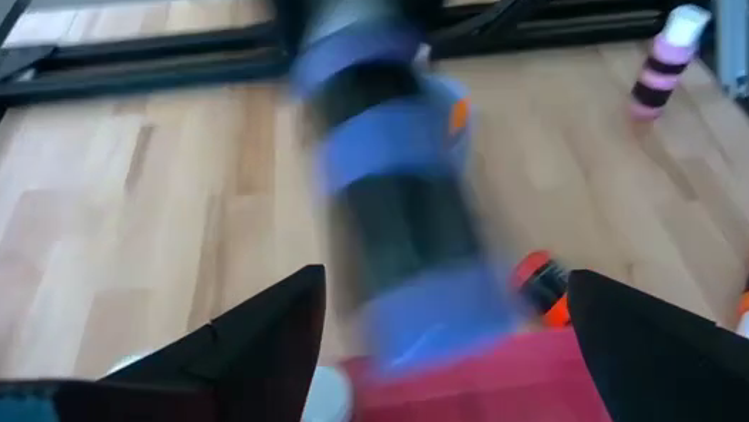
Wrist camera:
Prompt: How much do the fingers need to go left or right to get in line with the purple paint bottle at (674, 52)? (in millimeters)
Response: 214 mm to the right or so.

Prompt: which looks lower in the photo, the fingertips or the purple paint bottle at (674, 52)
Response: The fingertips are lower in the photo.

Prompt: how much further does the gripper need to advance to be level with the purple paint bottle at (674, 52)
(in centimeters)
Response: Approx. 31.0 cm.

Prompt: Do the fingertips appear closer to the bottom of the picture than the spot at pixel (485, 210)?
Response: Yes.

